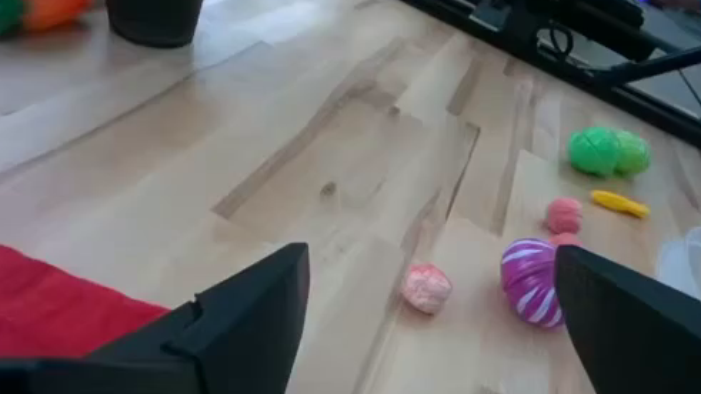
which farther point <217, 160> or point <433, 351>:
point <217, 160>
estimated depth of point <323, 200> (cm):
27.3
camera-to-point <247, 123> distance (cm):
30.4
